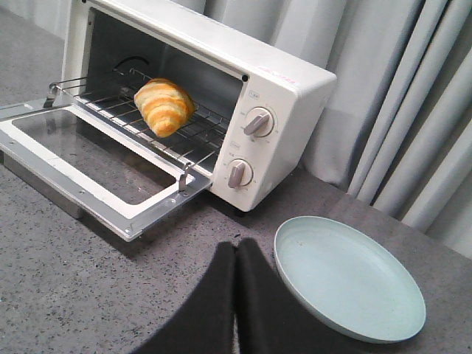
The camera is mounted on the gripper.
For my lab report, what is the width of the bread at (166, 107)? Use a full sentence.
=> The real width of the bread at (166, 107) is roughly 69 millimetres.
What's the depth to the oven at (81, 143)? Use a full sentence.
=> Relative to the camera, the oven at (81, 143) sits at a depth of 546 millimetres.
